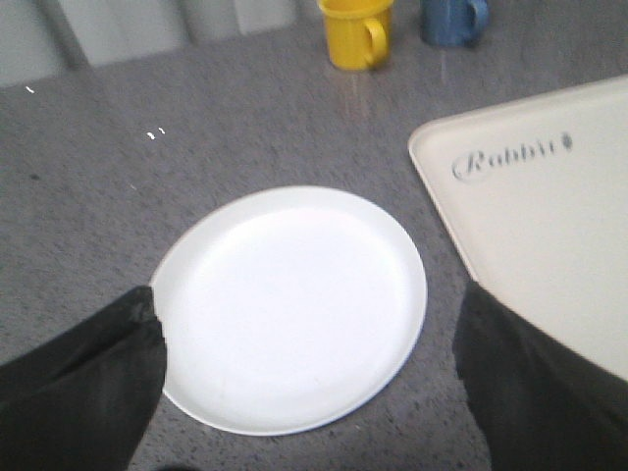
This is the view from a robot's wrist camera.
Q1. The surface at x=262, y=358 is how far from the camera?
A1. Approximately 307 millimetres.

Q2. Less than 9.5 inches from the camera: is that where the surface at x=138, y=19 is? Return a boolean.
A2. False

